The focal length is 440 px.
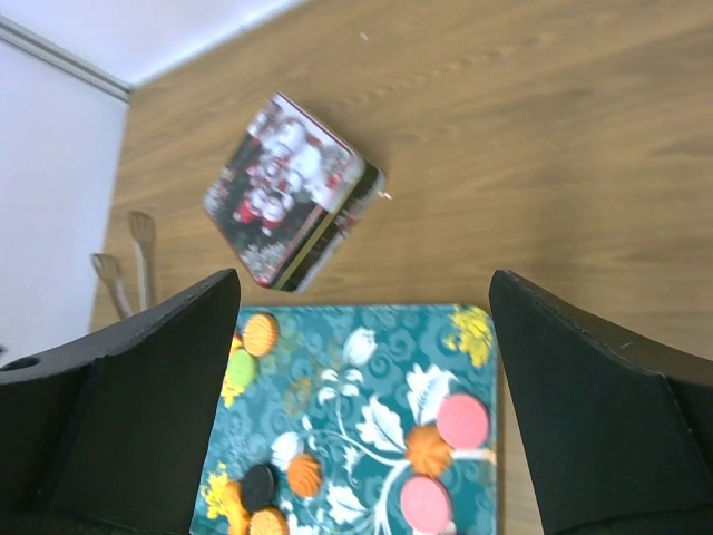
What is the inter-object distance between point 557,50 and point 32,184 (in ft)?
2.816

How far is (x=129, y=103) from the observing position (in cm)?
83.5

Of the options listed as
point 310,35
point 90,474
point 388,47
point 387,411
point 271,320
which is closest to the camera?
point 90,474

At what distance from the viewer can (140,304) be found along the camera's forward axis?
688mm

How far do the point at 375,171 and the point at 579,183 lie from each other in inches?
7.77

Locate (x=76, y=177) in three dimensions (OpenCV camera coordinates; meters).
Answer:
(-0.569, -0.160, 0.819)

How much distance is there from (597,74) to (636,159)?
9.7 cm

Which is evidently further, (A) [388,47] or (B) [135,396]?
(A) [388,47]

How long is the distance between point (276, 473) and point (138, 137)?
744 millimetres

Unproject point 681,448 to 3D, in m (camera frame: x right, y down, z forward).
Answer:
(0.044, 0.027, 0.061)

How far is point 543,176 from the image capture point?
39.4 cm

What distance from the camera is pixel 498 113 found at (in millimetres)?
440

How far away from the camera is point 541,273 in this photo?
0.368m

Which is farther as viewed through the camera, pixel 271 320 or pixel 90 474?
pixel 271 320

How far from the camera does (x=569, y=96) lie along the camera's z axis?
0.404 m

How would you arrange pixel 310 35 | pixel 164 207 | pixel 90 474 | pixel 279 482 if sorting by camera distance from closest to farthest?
pixel 90 474
pixel 279 482
pixel 310 35
pixel 164 207

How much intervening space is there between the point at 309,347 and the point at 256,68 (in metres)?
0.485

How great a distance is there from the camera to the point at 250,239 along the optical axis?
19.06 inches

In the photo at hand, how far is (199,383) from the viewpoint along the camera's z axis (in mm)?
108

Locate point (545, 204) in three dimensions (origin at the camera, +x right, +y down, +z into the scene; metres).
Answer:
(0.154, -0.051, 0.385)

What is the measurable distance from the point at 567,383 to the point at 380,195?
40.4cm

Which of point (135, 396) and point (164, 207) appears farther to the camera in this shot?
point (164, 207)

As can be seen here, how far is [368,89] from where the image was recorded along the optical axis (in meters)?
0.552
